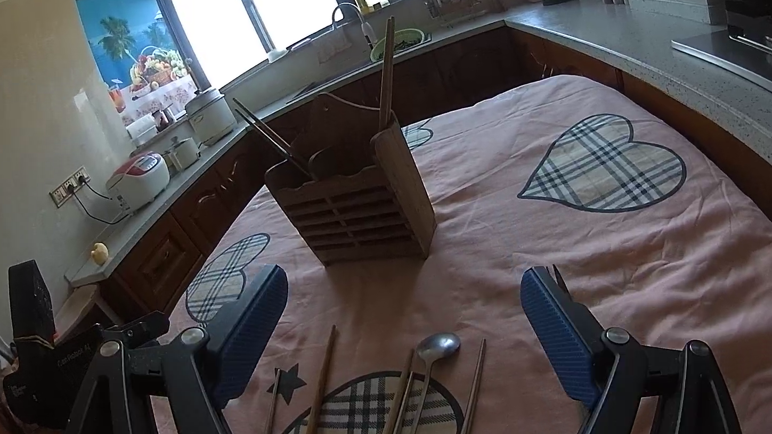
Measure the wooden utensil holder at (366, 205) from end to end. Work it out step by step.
Physical span ≈ 18.0 cm
Endpoints: (312, 108), (377, 258)
Span in pixels = sqrt((377 - 312)^2 + (258 - 108)^2) = 163 px
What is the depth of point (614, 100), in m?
0.420
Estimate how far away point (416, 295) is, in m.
0.290
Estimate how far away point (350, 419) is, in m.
0.199
